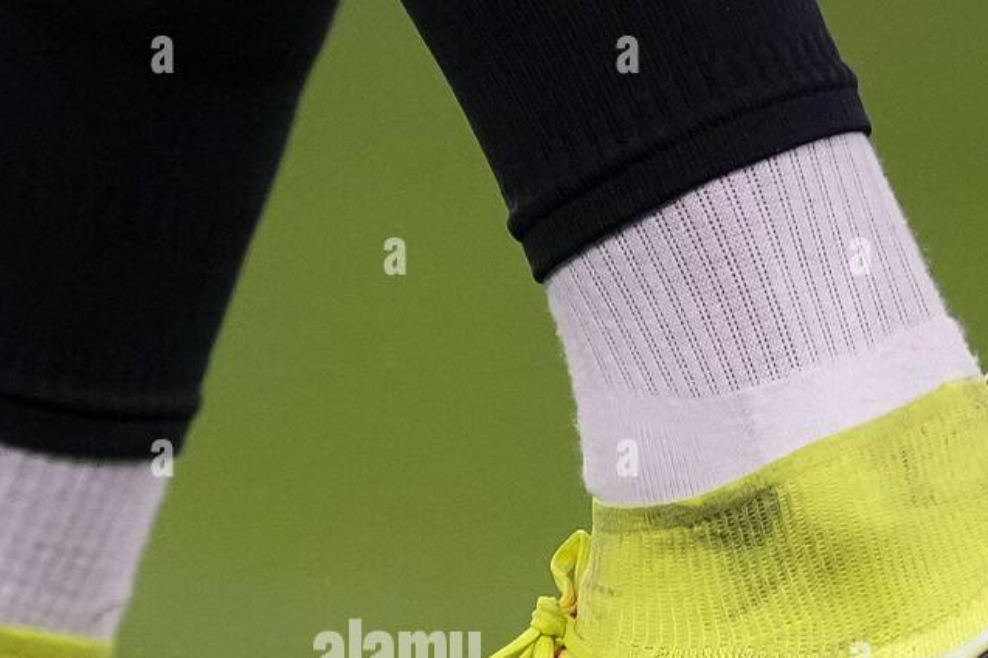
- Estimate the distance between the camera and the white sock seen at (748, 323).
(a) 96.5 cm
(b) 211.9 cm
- a
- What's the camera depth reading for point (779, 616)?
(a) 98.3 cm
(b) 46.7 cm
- a
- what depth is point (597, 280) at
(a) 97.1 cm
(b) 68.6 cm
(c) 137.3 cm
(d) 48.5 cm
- a
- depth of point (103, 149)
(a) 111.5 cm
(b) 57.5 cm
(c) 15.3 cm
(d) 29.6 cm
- a
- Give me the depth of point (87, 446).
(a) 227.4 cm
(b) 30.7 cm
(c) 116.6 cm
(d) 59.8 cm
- c
